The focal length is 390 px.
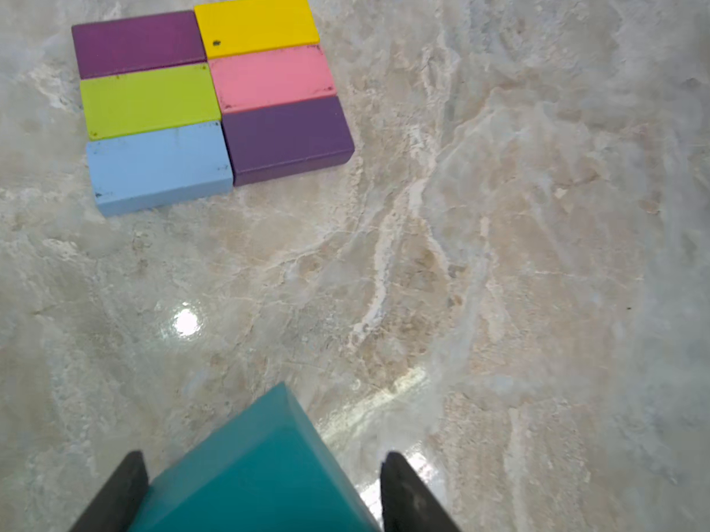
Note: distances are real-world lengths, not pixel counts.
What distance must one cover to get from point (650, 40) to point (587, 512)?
11.01 inches

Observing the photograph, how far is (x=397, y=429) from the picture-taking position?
0.183m

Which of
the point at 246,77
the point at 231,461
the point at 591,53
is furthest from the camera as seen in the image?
the point at 591,53

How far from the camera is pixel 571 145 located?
0.259 meters

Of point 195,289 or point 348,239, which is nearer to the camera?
point 195,289

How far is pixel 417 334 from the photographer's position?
7.73 inches

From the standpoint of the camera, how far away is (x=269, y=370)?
0.168 m

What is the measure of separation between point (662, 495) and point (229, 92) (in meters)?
0.270

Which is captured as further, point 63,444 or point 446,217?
point 446,217

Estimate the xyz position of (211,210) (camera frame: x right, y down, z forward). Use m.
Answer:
(-0.069, -0.024, 0.174)

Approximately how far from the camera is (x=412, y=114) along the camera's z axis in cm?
22.7

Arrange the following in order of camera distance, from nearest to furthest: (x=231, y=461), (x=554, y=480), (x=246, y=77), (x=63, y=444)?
1. (x=231, y=461)
2. (x=63, y=444)
3. (x=246, y=77)
4. (x=554, y=480)

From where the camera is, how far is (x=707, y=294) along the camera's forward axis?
10.38 inches

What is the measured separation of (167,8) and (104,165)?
3.99 inches

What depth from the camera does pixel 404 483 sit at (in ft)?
0.284

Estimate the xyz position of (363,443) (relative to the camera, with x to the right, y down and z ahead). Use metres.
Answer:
(0.002, 0.071, 0.176)

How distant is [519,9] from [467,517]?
276mm

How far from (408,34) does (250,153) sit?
0.132 meters

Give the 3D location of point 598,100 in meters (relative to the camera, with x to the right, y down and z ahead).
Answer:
(0.144, -0.097, 0.276)

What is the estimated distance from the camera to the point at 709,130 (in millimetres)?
300

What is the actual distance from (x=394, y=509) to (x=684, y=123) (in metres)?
0.314

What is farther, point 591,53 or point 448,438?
point 591,53

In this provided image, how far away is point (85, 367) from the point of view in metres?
0.140
